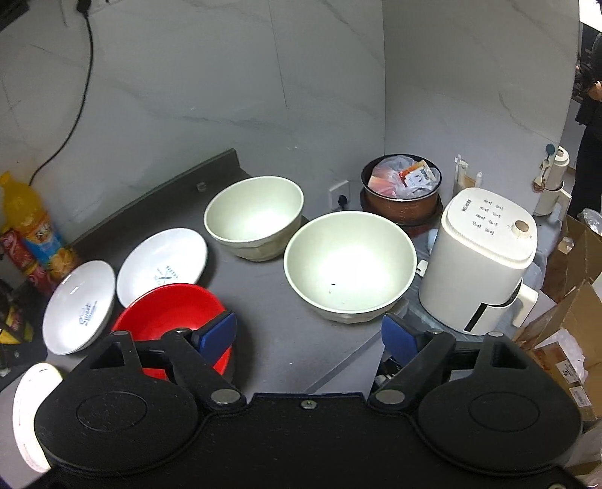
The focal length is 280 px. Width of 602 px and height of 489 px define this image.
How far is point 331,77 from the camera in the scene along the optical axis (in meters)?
0.649

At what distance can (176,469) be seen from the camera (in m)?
0.033

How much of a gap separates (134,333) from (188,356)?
0.289 m

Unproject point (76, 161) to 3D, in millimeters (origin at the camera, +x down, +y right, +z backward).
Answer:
(-167, -448, -382)

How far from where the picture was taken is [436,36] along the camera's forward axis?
0.528 meters

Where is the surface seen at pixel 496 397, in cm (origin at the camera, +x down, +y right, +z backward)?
(3.5, 4.4, -4.7)

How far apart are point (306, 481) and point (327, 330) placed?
0.304m

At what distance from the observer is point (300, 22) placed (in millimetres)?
499

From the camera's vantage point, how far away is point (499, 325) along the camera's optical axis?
516 millimetres

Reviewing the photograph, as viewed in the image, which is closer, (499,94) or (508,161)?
(499,94)

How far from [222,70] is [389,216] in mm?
540

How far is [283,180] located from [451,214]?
0.296 m

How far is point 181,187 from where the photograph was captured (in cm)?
56.0

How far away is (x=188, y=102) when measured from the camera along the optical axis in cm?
47.5

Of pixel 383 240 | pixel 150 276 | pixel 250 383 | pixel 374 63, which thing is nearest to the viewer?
pixel 250 383

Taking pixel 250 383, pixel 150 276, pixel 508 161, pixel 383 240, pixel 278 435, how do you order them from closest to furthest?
pixel 278 435
pixel 250 383
pixel 383 240
pixel 150 276
pixel 508 161

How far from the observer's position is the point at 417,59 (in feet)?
2.042

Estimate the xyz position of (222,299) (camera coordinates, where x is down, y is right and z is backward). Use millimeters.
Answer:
(73, -121, -379)

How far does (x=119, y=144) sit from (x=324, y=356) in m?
0.524

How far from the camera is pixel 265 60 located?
0.518 m

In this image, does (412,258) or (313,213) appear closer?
(412,258)

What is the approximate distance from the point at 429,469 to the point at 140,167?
61.8cm

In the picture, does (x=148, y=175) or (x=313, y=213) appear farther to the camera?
(x=313, y=213)
